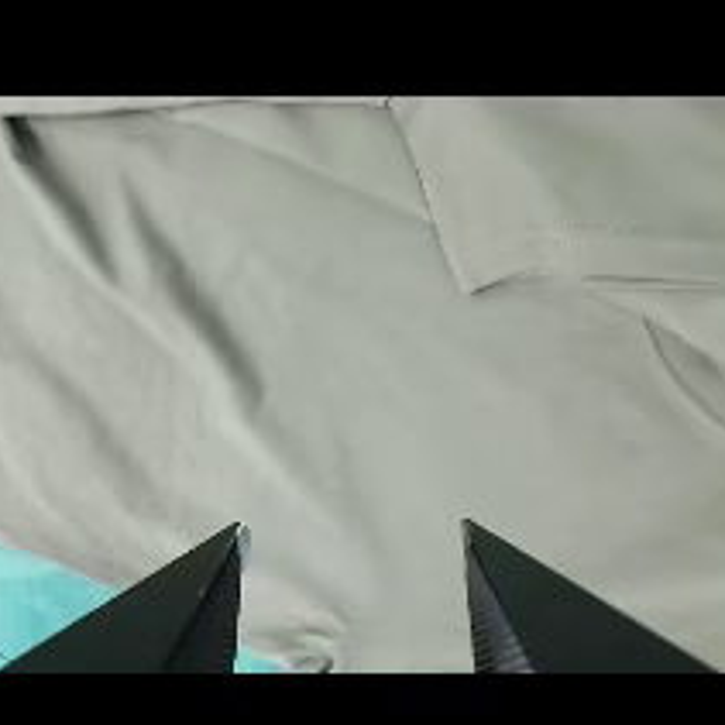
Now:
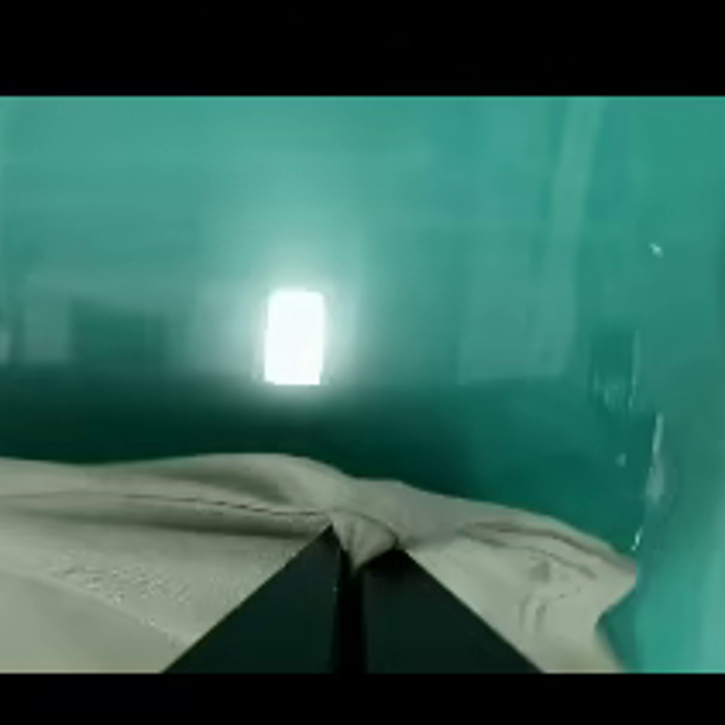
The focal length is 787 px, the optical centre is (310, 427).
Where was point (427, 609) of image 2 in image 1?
on the gripper
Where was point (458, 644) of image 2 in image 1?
on the gripper
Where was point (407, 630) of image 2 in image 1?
on the gripper
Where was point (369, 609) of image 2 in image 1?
on the gripper
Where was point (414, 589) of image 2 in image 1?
on the gripper
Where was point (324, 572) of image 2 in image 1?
on the gripper
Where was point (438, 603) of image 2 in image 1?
on the gripper
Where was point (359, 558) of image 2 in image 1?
on the gripper
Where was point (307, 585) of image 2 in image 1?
on the gripper
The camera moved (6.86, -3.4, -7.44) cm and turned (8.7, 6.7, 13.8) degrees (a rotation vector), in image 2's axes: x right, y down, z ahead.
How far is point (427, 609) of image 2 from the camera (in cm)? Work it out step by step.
Match in image 1: it moves with the camera, so can't triangulate
Depth ≈ 12.1 cm
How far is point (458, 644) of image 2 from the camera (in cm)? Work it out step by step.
Match in image 1: it moves with the camera, so can't triangulate
Depth ≈ 10.9 cm
